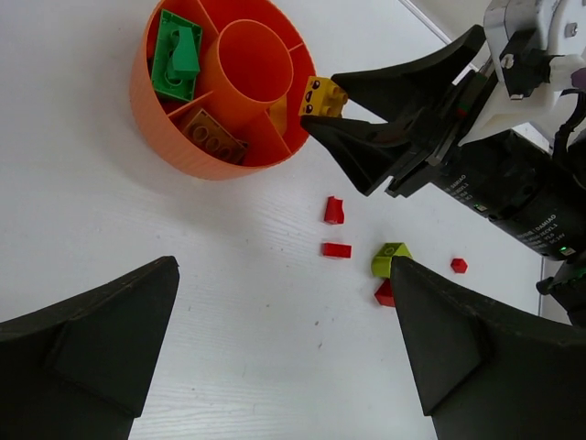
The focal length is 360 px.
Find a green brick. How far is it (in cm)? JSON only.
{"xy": [383, 254], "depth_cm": 46.8}
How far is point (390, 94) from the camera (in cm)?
26.7
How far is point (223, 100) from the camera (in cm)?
26.1
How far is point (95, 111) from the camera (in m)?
0.30
